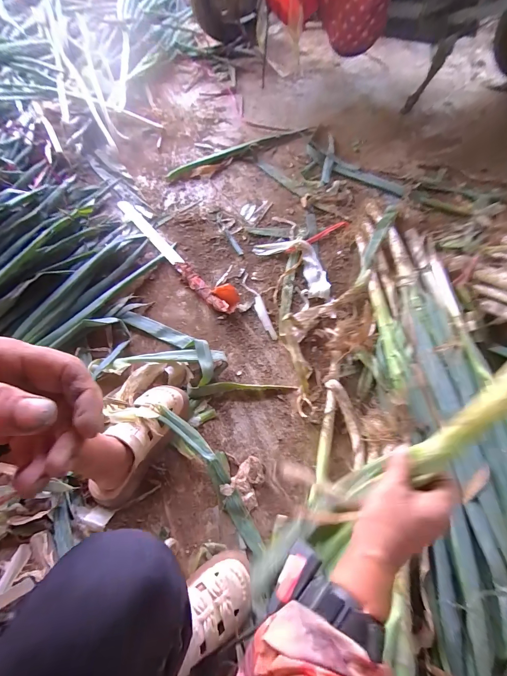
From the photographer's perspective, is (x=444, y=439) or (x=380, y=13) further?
(x=380, y=13)

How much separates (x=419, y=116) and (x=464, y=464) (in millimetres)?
1160

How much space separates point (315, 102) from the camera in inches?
46.36

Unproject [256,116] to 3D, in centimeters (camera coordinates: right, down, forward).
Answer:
(0.5, -78.7, 119.7)

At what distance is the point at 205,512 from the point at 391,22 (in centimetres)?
149.3

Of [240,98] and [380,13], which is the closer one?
[380,13]

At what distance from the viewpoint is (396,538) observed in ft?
0.858

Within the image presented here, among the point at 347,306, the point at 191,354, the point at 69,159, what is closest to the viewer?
the point at 191,354

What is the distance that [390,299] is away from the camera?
77.0 centimetres

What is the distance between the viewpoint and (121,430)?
0.556 m

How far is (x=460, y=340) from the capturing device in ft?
2.086

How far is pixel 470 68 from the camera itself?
4.259 ft

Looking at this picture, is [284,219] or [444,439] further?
[284,219]

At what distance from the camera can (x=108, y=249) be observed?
32.85 inches

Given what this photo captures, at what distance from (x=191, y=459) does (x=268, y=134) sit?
105.6cm

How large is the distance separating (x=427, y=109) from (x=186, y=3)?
997 mm

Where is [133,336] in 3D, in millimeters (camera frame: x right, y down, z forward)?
(-298, 2, 754)

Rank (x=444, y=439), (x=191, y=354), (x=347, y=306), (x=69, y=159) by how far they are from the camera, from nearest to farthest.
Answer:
1. (x=444, y=439)
2. (x=191, y=354)
3. (x=347, y=306)
4. (x=69, y=159)

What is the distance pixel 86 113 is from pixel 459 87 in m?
1.320

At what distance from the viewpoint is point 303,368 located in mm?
708

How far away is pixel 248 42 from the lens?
128.6 cm

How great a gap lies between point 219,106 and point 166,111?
190 millimetres

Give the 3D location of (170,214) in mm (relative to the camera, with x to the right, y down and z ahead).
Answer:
(-246, -353, 929)
